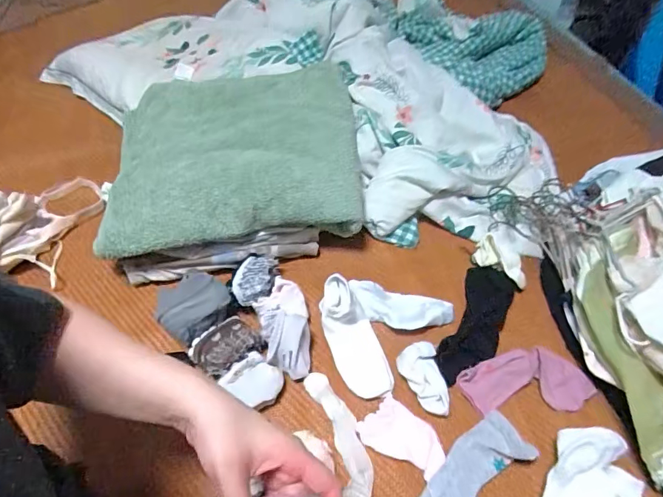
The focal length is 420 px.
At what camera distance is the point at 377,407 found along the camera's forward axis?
0.533 metres

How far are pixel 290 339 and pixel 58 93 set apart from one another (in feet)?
3.212

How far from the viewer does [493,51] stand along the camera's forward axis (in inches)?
42.28

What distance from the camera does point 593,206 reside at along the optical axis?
2.088 feet

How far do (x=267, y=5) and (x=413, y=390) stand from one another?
39.06 inches

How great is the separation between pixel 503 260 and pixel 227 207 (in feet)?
1.379

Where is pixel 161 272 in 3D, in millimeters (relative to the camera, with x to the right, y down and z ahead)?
(-260, 37, 648)

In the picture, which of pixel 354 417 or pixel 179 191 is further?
pixel 179 191

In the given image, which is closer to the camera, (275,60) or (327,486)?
(327,486)

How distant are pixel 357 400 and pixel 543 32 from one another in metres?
1.092

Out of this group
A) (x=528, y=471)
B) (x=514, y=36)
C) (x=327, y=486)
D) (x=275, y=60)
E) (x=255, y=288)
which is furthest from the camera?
(x=514, y=36)

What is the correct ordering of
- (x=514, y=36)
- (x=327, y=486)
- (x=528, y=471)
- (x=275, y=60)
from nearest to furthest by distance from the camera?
(x=327, y=486)
(x=528, y=471)
(x=275, y=60)
(x=514, y=36)

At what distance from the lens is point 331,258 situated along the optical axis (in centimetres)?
69.9

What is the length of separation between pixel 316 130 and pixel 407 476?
1.739 ft

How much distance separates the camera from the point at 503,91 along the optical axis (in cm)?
94.3

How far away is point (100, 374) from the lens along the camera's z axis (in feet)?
1.159

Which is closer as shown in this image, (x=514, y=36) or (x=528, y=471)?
(x=528, y=471)

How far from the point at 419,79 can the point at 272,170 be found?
0.393 meters

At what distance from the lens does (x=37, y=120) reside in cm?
112.8

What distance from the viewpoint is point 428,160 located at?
69.8cm

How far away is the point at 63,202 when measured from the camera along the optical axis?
79.2 centimetres

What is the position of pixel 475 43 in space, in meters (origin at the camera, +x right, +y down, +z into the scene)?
(0.357, -0.506, 1.045)

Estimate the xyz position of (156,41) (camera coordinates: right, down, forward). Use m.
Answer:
(-0.422, -0.500, 1.020)
